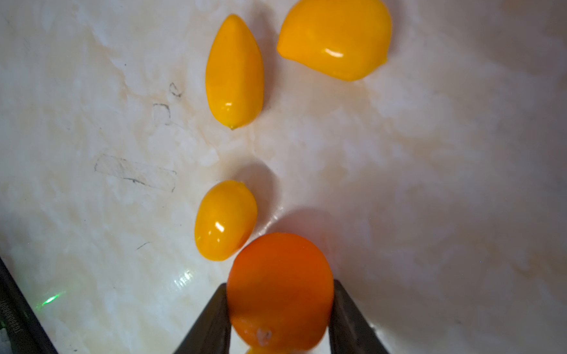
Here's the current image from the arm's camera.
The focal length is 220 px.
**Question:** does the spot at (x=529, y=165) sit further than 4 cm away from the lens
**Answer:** yep

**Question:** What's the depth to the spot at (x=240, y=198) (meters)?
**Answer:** approx. 0.092 m

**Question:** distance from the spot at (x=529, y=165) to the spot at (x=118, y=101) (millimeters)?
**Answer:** approx. 193 mm

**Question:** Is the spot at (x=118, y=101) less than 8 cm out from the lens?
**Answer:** nope

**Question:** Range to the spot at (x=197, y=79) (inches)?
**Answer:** approx. 4.3 in

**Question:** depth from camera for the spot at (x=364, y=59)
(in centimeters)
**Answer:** approx. 6.9 cm

